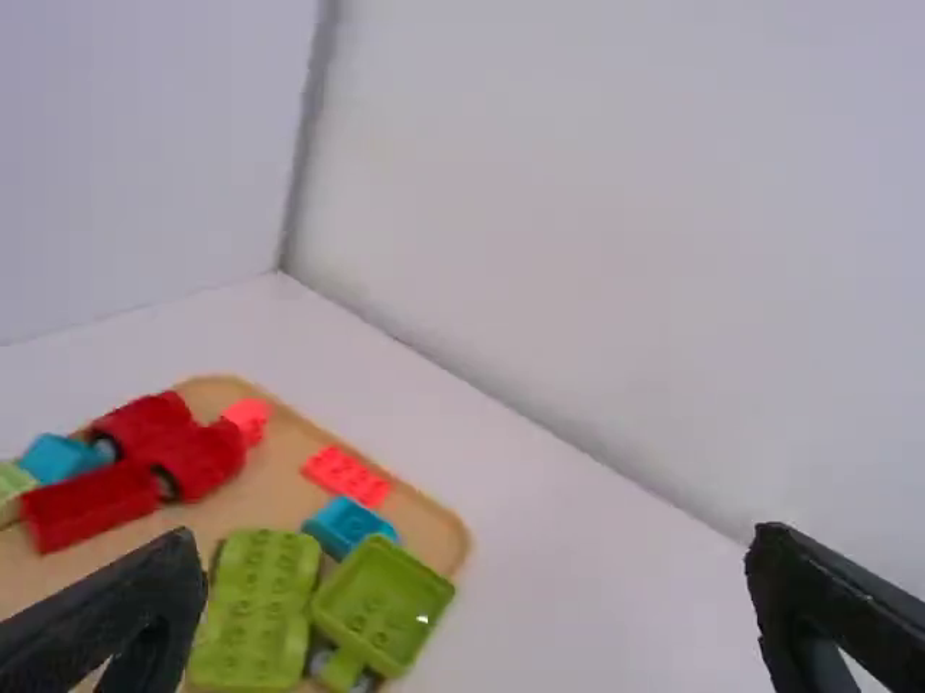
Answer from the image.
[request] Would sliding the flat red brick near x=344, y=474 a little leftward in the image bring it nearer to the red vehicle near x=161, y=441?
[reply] yes
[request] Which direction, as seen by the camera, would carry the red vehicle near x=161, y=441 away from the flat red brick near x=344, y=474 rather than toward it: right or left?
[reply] left
